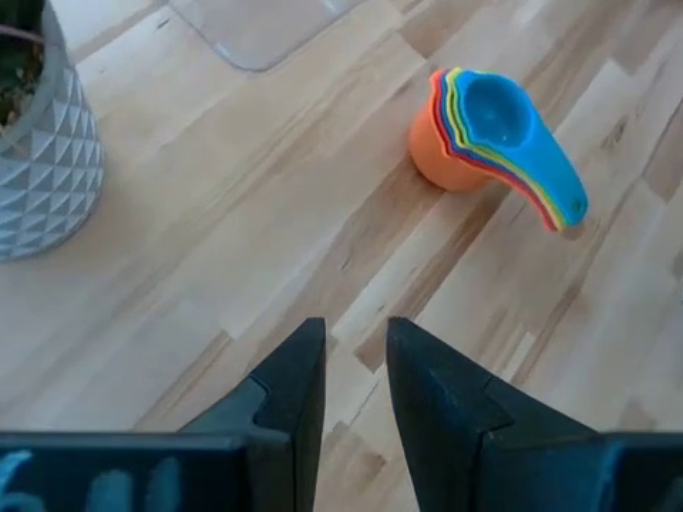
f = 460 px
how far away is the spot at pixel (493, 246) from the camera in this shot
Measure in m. 0.390 meters
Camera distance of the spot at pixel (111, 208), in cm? 30.8 centimeters
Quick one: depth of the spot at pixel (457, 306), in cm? 36.5 centimeters
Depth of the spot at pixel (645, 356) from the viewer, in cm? 40.5 centimeters
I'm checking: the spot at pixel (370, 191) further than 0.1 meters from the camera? Yes
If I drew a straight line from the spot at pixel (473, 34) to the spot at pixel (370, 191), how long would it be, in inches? 8.1 inches
